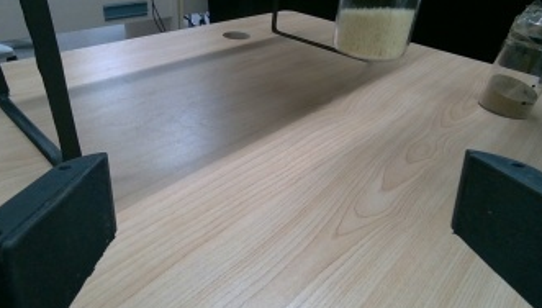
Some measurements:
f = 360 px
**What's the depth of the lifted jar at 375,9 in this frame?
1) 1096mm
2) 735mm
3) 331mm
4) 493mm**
3

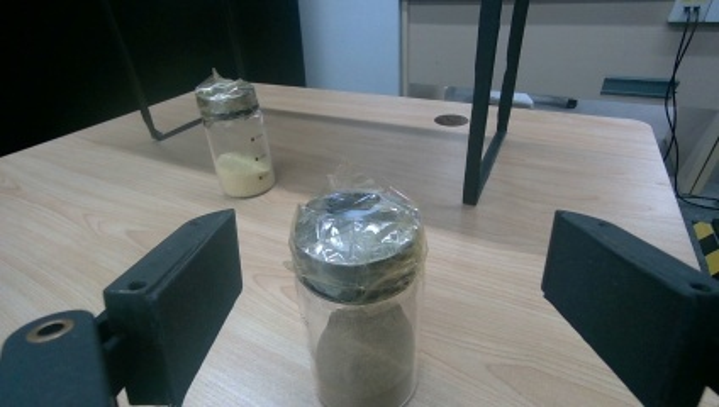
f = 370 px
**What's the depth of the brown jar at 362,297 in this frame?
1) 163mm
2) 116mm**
1

